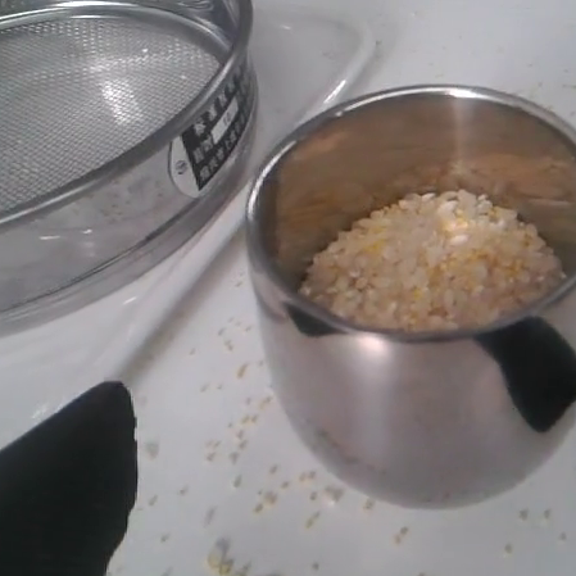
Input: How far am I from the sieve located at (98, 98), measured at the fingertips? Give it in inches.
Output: 8.9 inches
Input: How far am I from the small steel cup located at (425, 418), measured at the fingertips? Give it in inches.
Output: 0.6 inches
